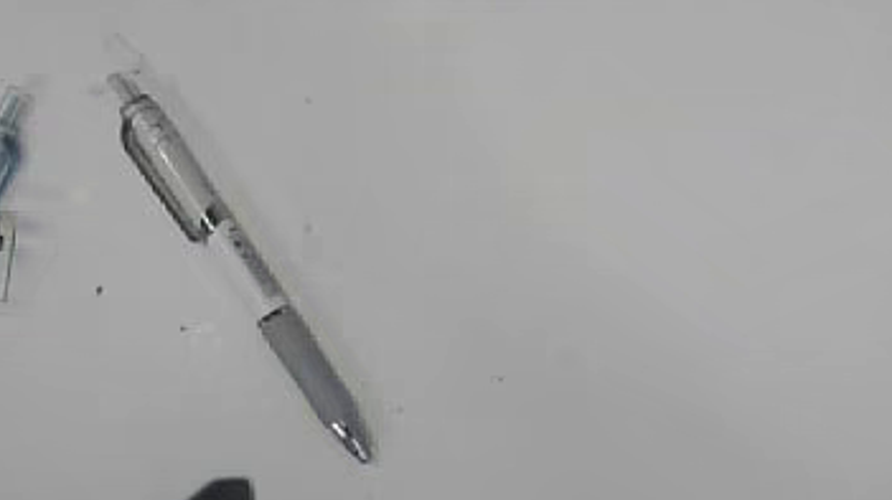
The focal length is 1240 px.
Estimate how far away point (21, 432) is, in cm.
39.5
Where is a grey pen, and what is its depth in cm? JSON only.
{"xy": [156, 145], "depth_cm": 40.1}
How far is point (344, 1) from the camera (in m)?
0.42
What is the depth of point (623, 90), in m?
0.42
